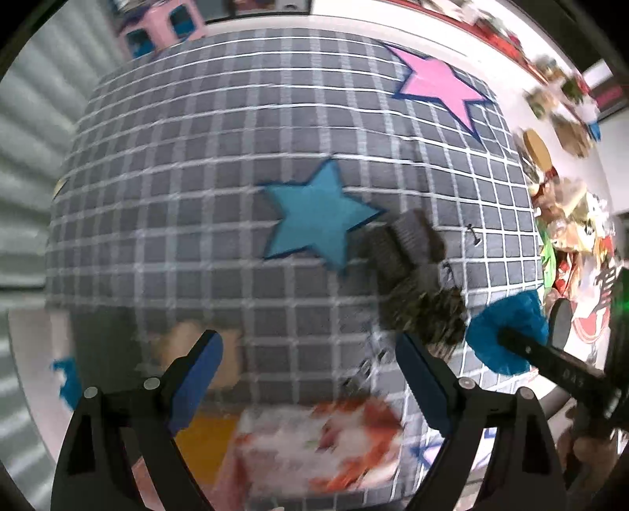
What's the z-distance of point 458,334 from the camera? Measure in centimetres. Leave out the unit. 20.8
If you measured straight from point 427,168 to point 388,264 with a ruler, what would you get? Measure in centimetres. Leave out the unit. 13.9
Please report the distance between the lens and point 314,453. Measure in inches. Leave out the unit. 6.5
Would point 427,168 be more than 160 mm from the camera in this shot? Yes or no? Yes
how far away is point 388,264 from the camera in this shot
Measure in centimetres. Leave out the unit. 23.1
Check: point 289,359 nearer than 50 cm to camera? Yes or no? Yes
